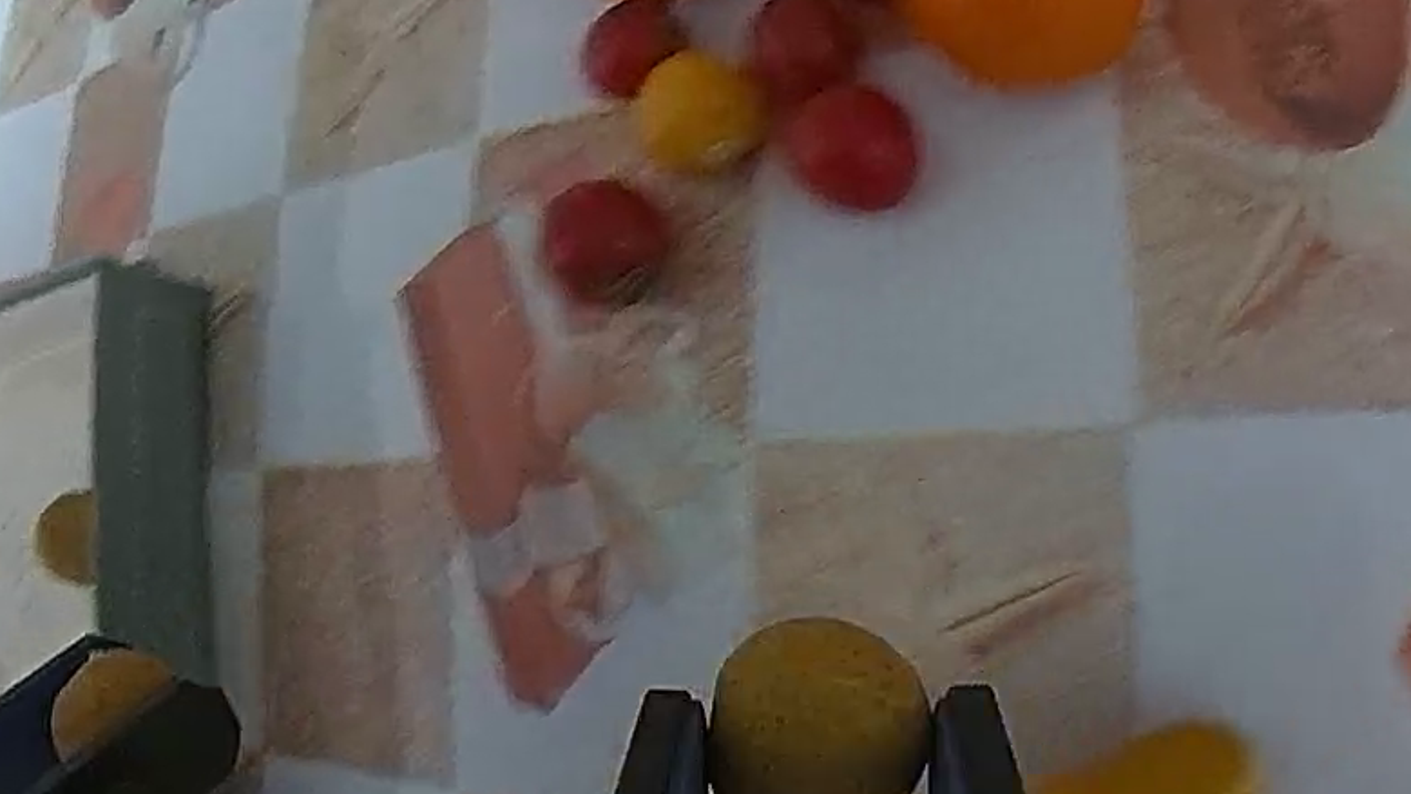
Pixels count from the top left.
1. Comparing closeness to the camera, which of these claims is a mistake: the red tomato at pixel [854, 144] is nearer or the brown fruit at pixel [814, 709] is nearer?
The red tomato is nearer.
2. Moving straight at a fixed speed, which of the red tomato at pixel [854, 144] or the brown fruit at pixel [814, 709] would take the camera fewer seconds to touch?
The brown fruit.
